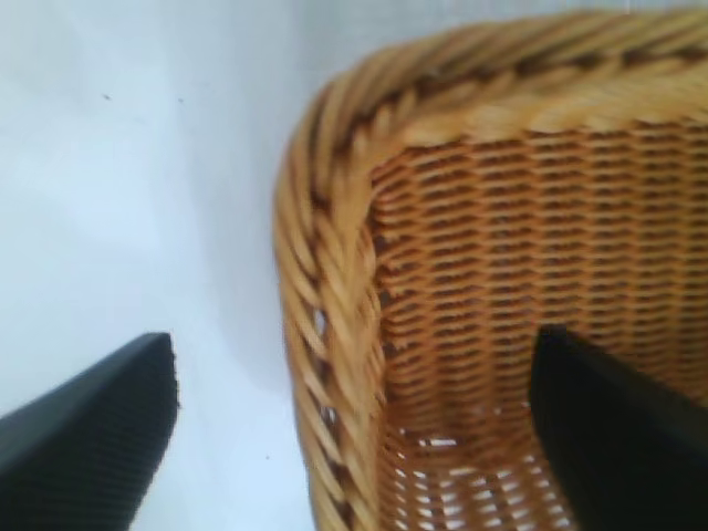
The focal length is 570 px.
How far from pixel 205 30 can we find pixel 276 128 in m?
0.037

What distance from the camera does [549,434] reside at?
11.6 centimetres

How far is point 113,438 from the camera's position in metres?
0.095

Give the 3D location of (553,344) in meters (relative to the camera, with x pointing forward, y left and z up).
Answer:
(0.112, -0.038, -0.018)

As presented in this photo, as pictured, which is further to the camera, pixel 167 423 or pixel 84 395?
pixel 167 423

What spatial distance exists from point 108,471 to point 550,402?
8.2cm

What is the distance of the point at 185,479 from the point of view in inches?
8.67

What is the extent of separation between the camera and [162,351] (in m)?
0.114

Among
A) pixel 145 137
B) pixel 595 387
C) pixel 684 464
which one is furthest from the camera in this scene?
pixel 145 137

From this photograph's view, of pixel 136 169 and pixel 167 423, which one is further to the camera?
pixel 136 169

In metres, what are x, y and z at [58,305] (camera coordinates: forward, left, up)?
(0.193, 0.101, -0.019)

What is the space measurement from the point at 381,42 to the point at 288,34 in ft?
0.105

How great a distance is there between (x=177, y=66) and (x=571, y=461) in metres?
0.158

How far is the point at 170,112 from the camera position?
0.186 m

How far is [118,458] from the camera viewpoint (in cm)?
9.7

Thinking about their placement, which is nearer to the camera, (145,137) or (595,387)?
(595,387)

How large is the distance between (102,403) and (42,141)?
12.1cm

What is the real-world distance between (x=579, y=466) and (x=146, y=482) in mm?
80

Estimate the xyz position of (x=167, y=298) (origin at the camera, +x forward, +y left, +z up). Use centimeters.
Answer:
(20.1, 6.8, -1.7)

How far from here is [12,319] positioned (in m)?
0.190

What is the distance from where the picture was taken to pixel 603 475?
3.74 inches

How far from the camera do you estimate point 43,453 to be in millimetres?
74

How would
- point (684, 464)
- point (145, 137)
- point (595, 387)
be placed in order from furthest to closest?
1. point (145, 137)
2. point (595, 387)
3. point (684, 464)
